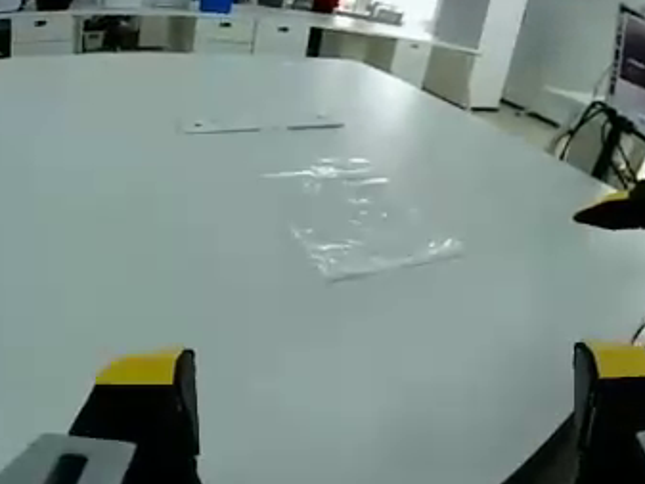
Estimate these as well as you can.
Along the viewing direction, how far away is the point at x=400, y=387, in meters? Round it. It's about 0.27 meters away.
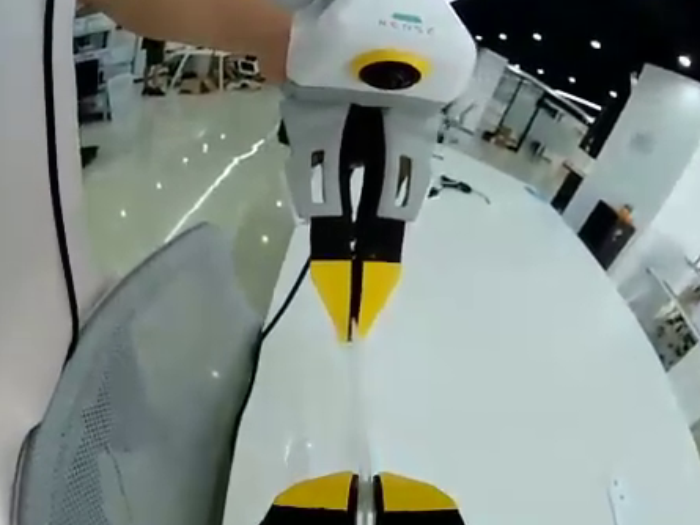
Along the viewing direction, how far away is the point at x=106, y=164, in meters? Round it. It's about 2.51 meters away.
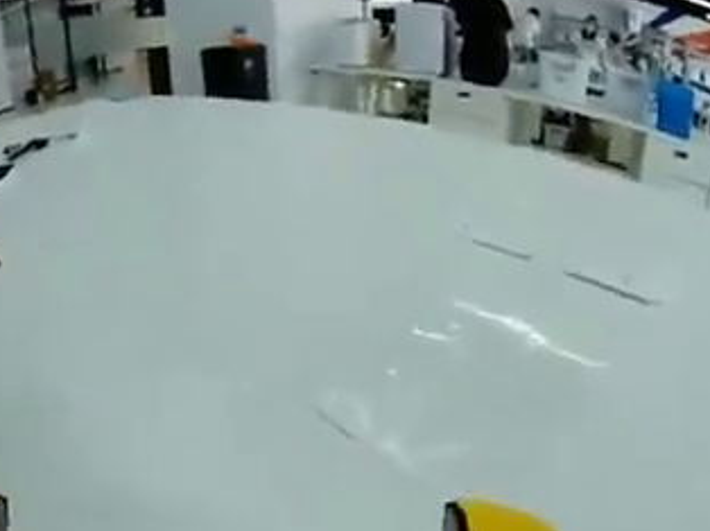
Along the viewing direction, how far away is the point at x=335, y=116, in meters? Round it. It's about 1.24 meters away.
